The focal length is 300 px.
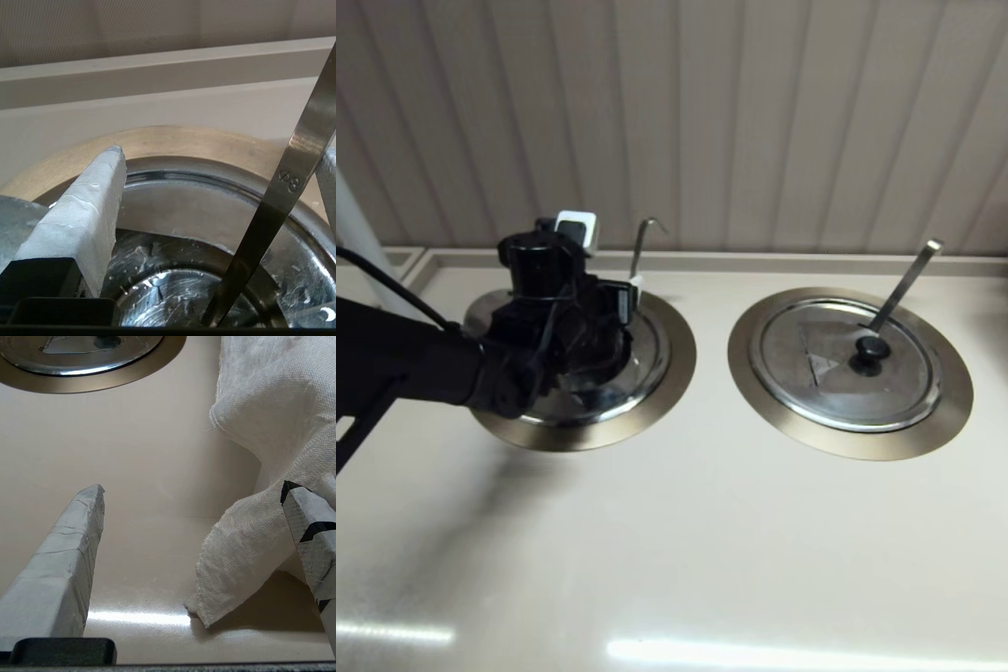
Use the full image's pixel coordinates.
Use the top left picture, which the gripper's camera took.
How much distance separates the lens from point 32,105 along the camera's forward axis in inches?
11.91

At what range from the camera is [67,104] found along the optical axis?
300 mm

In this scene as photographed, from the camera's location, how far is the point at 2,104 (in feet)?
0.99

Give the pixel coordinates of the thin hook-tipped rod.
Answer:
(314, 136)

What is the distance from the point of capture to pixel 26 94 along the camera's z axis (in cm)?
29.6

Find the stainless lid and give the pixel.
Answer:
(314, 290)

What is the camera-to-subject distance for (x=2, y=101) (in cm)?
29.9

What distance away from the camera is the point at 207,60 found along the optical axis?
0.28m
